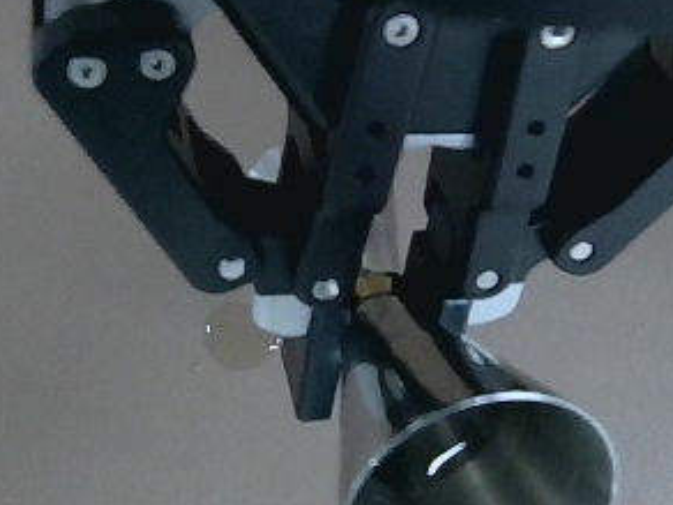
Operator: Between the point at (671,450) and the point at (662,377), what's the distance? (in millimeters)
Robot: roughly 33 millimetres
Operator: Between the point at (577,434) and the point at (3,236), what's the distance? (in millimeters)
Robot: roughly 285 millimetres
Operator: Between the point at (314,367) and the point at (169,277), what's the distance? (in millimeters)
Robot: roughly 210 millimetres
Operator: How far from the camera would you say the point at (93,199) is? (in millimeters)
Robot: roughly 407 millimetres
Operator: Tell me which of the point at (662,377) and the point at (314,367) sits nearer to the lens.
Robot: the point at (314,367)
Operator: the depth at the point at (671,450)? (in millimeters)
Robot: roughly 450 millimetres
